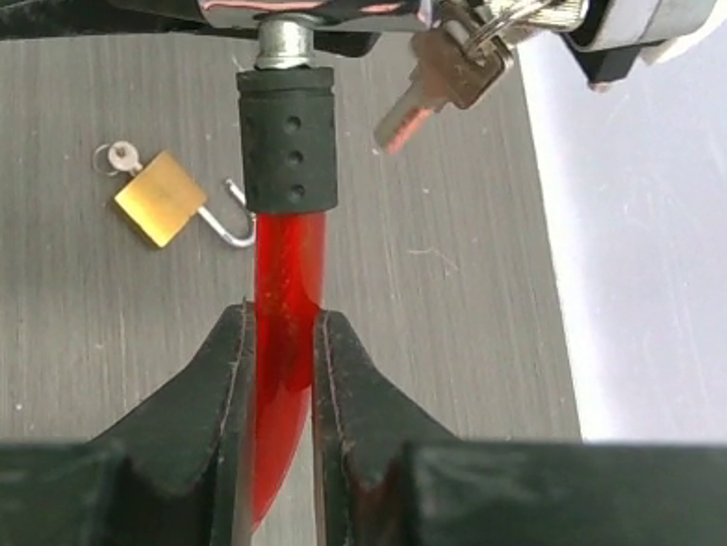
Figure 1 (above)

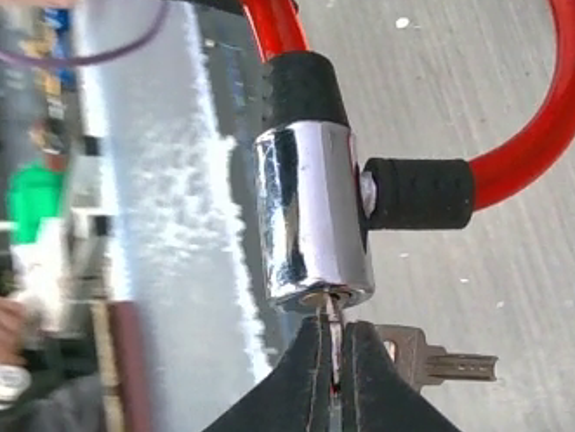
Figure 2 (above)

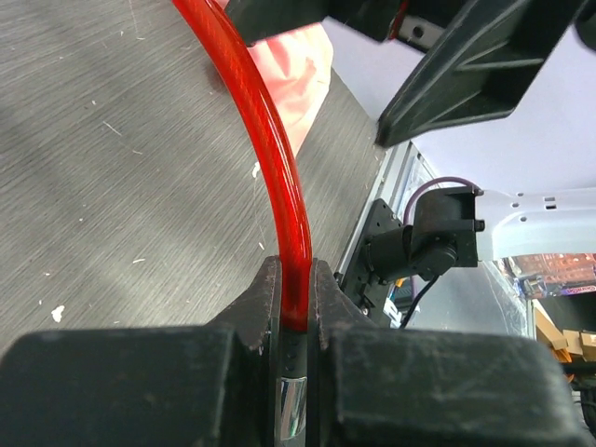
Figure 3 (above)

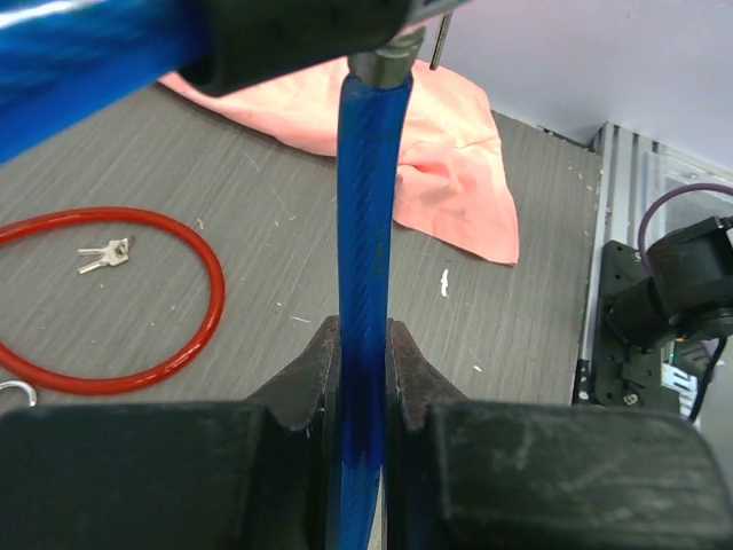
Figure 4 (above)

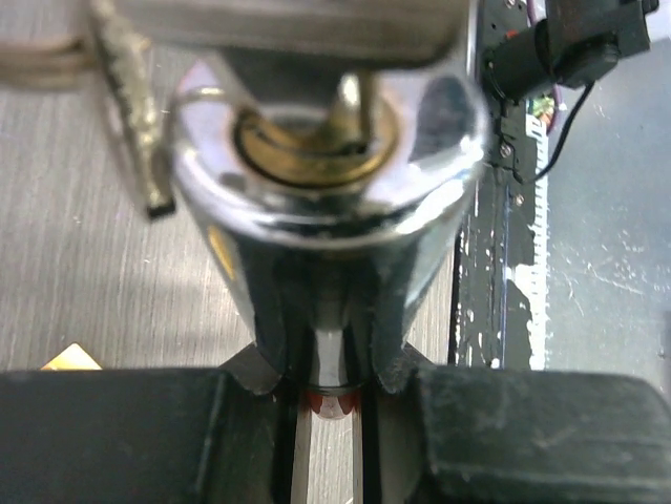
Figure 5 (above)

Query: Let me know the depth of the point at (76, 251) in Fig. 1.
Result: 38.3 cm.
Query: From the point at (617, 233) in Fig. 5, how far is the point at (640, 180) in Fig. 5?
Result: 10.2 cm.
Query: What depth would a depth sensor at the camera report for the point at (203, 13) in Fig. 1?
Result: 12.1 cm.
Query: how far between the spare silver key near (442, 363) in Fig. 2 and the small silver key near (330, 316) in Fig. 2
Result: 2.9 cm.
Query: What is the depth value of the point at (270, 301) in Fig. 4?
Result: 41.2 cm.
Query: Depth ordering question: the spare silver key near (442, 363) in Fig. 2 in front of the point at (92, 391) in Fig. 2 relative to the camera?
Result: Yep.
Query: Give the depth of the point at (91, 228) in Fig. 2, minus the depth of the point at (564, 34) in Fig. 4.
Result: 37.0 cm.
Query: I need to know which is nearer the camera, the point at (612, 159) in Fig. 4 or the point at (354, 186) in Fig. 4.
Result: The point at (354, 186) in Fig. 4.
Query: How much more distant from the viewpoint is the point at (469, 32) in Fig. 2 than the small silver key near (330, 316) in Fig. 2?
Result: 13.2 cm.
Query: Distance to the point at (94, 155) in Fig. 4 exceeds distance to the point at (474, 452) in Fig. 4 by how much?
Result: 40.7 cm.
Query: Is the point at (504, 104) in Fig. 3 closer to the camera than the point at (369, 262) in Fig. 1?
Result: Yep.
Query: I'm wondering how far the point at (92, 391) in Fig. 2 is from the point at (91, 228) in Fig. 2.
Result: 41.8 cm.
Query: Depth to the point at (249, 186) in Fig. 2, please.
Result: 48.5 cm.
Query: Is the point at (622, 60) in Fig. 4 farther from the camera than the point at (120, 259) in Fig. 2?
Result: Nope.
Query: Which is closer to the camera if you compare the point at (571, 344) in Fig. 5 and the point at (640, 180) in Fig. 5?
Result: The point at (571, 344) in Fig. 5.
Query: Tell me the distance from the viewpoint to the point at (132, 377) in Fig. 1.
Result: 39.1 cm.
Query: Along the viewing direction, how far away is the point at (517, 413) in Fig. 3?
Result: 3.0 cm.
